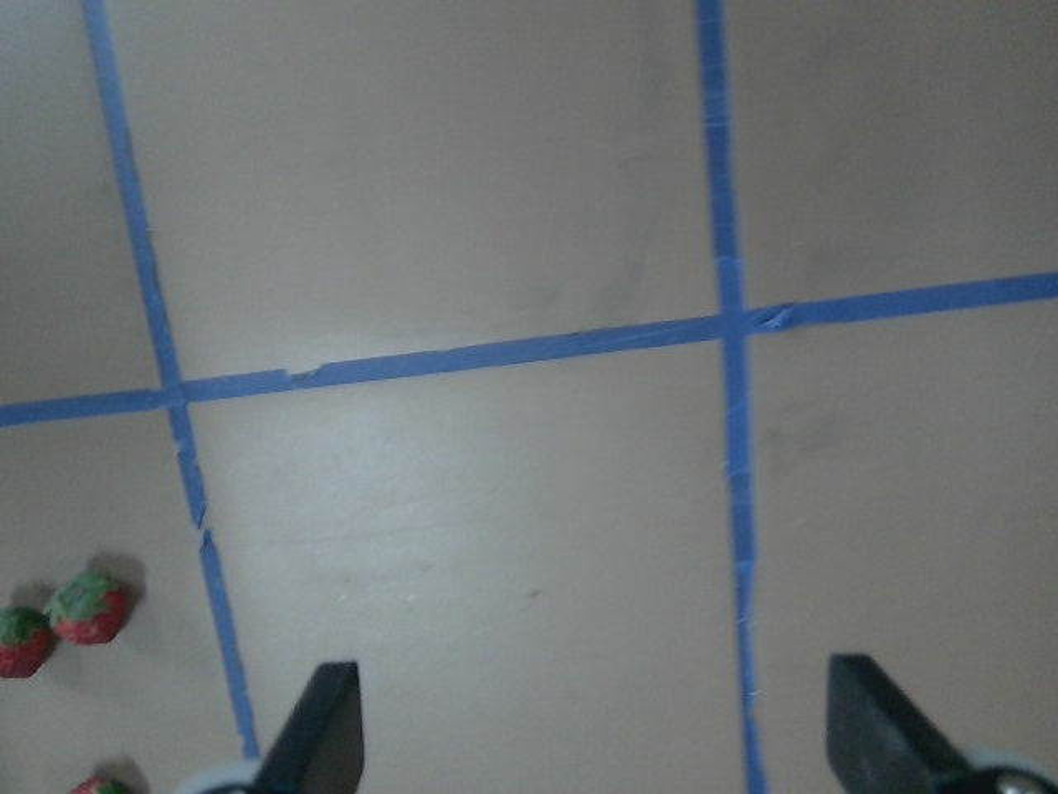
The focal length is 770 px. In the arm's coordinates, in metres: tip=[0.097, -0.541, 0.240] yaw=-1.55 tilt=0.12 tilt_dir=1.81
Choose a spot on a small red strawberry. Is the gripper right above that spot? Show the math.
Small red strawberry: pixel (86, 611)
Where the gripper would land: (615, 451)
Error right in the image: about -0.296 m
Error up in the image: about -0.091 m
Image right, in the arm's axes = (cos(yaw), sin(yaw)) = (cos(-1.55), sin(-1.55)) = (0.021, -1.000)
Image up, in the arm's axes = (-sin(yaw), cos(yaw)) = (1.000, 0.021)
Move = error right * image right + error up * image up = -0.296 * (0.021, -1.000) + (-0.091) * (1.000, 0.021) = (-0.097, 0.294) m
New position = tip + move = (0.097, -0.541) + (-0.097, 0.294) = (0.000, -0.247) m
Length of the move = sqrt((-0.097)^2 + 0.294^2) = 0.310 m
Lined up (within 0.02 m)? 0.310 >= 0.02, so no
